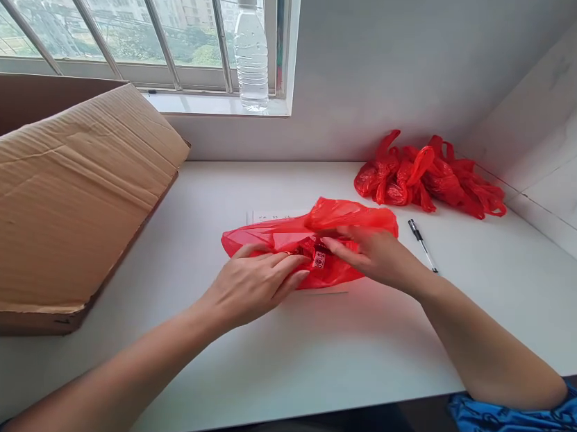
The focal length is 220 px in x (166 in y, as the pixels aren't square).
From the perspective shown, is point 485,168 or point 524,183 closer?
point 524,183

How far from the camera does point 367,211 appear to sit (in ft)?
0.787

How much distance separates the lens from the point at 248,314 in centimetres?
23.9

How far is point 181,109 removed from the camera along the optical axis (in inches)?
22.81

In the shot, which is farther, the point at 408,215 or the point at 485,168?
the point at 485,168

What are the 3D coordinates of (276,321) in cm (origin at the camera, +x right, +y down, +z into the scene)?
(-1.5, 19.1, 31.8)

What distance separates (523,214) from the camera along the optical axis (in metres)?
0.496

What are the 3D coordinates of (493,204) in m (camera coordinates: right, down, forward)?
(0.443, -0.034, 0.456)

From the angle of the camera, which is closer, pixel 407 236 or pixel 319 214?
pixel 319 214

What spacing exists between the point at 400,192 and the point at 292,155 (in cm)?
30.0

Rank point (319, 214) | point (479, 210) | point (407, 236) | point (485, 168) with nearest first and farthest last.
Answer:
point (319, 214)
point (407, 236)
point (479, 210)
point (485, 168)

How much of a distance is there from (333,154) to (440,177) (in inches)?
10.83

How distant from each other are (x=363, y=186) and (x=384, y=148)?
0.528 ft

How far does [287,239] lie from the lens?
39.5 centimetres

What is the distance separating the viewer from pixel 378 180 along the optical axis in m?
0.512

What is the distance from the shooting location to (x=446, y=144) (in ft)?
1.779

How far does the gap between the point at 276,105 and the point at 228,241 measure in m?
0.464

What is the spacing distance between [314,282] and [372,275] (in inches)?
2.83

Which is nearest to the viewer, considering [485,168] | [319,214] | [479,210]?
[319,214]

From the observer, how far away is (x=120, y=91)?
310mm

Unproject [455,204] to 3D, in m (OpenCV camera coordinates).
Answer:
(0.384, -0.034, 0.488)

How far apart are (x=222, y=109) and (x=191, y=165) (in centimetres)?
24.1

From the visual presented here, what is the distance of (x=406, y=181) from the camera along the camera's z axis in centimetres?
47.9
